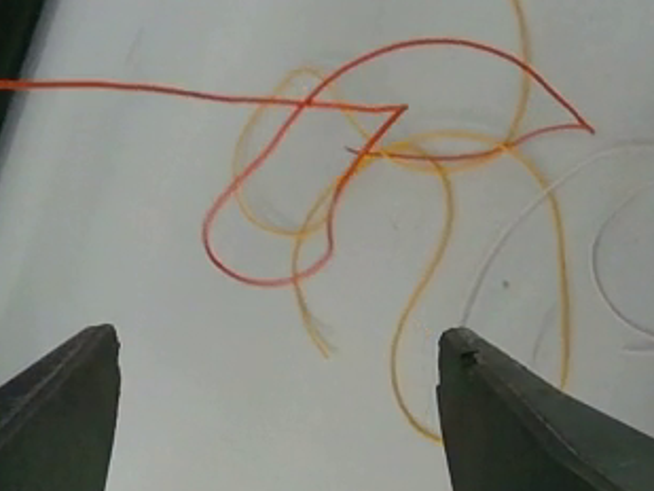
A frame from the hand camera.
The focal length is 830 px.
Calculate the distance from the spot at pixel column 445, row 229 to the spot at pixel column 22, row 252. (in cm) Answer: 35.2 centimeters
Of the spot at pixel column 523, row 20 and the spot at pixel column 140, row 117, which one is farther from the camera? Answer: the spot at pixel column 140, row 117
Give me the direct distance from the spot at pixel column 331, row 322 to the spot at pixel column 60, row 7. (in cm) Answer: 38.0 centimeters
Depth to the spot at pixel column 331, row 322, please. (in cm) Answer: 45.3 centimeters
I'd like the distance from the camera to the spot at pixel column 3, row 221. (in cm) Answer: 64.2 centimeters
camera to the spot at pixel column 445, row 229 distance pls
(in cm) Answer: 42.6 centimeters
